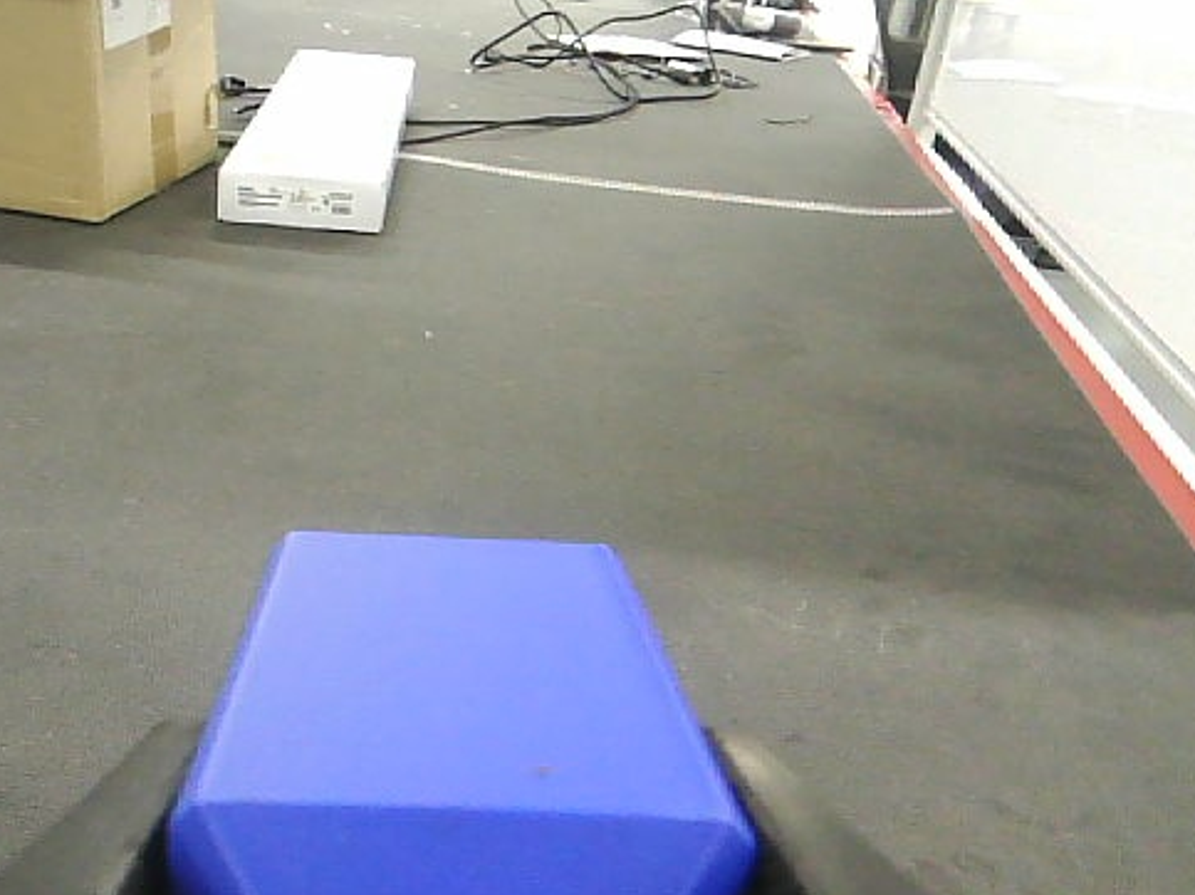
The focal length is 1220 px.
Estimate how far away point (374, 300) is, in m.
0.90
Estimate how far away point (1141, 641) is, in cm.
57.6
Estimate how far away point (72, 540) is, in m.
0.58
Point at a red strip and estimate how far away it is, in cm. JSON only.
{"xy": [1154, 451], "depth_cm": 76.9}
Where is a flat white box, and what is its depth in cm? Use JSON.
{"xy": [317, 137], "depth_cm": 111.1}
